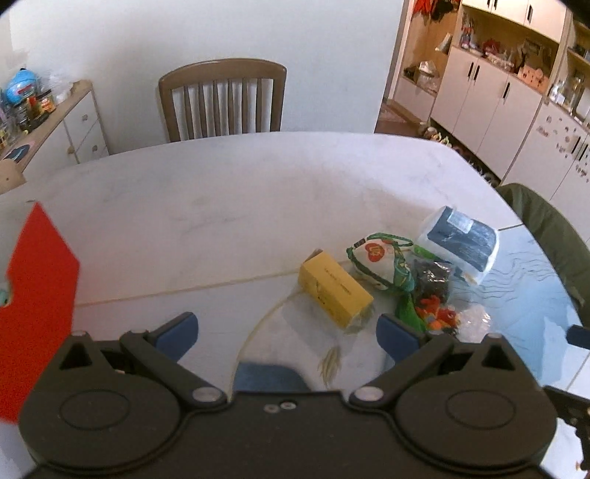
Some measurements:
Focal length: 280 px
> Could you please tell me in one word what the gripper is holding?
Nothing
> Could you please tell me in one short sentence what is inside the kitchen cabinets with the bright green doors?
The cabinet doors are white, not bright green, and the closed ones hide their contents.
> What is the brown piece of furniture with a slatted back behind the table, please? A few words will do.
A wooden chair
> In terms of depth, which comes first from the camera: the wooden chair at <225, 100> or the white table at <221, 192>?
The white table
